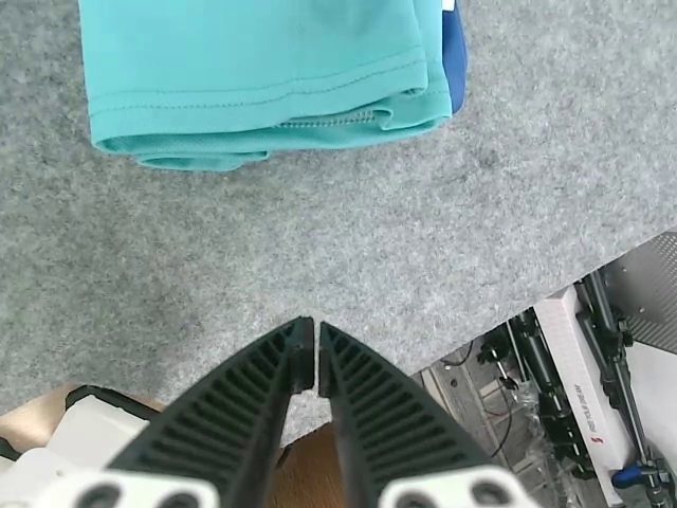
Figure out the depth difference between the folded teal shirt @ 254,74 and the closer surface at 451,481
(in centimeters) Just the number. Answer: 11.9
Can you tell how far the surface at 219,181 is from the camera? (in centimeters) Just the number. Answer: 25.4
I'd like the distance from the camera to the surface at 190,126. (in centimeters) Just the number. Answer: 19.0
